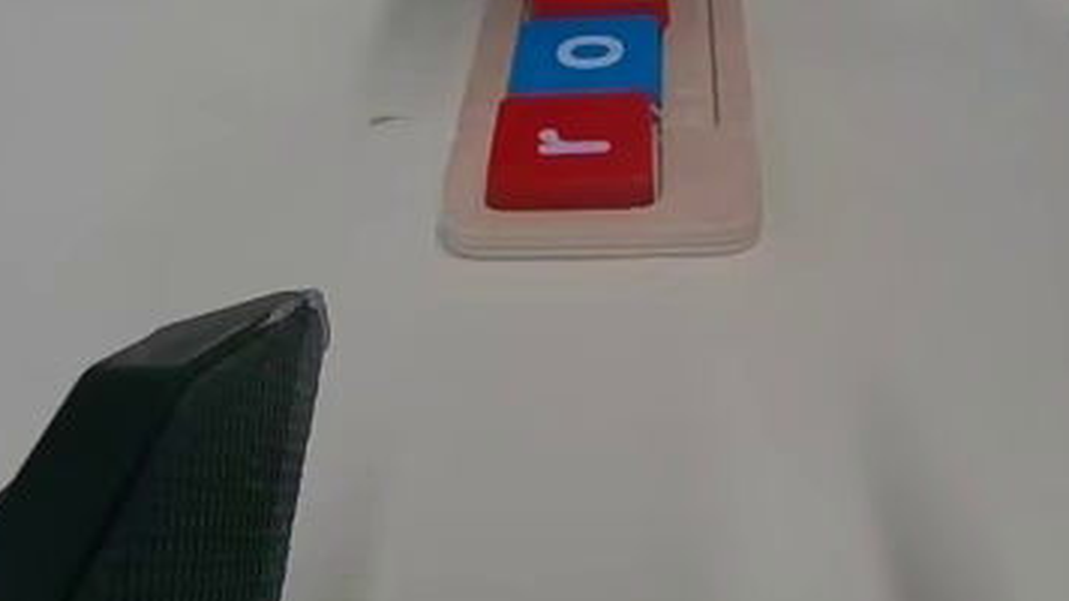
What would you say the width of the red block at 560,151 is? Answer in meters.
Approximately 0.032 m
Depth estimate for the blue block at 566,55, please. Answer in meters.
Approximately 0.259 m
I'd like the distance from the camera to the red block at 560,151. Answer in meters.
Approximately 0.231 m
